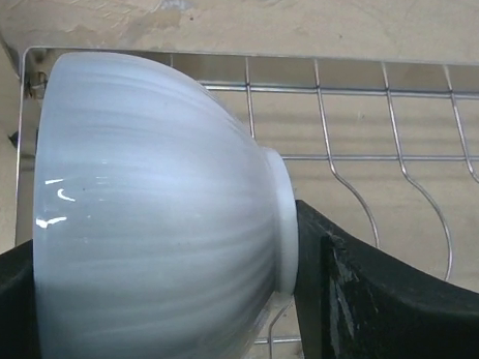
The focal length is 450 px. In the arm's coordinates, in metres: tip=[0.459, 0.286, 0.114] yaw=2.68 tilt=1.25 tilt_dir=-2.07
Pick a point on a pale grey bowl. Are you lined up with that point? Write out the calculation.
Pale grey bowl: pixel (144, 178)
Where the gripper would land, going straight down: (192, 209)
Offset right in the picture: about -0.016 m
Offset up in the picture: about -0.006 m, after correcting for the viewing angle (in raw pixels, the point is above the landing spot)
Picture right, in the arm's axes = (cos(yaw), sin(yaw)) = (cos(2.68), sin(2.68)) = (-0.895, 0.445)
Picture up, in the arm's axes = (-sin(yaw), cos(yaw)) = (-0.445, -0.895)
Move = offset right * picture right + offset up * picture up = -0.016 * (-0.895, 0.445) + (-0.006) * (-0.445, -0.895) = (0.017, -0.002) m
Goal = tip + move = (0.459, 0.286) + (0.017, -0.002) = (0.476, 0.284) m
Length of the move = sqrt(0.017^2 + (-0.002)^2) = 0.017 m
Lined up (within 0.02 m)? 0.017 < 0.02, so yes
